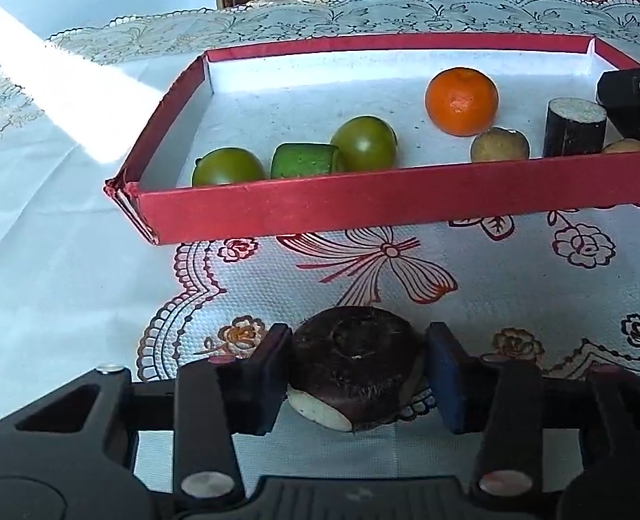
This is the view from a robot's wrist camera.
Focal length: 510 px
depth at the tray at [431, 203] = 213 mm
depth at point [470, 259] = 206 mm
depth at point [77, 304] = 201 mm
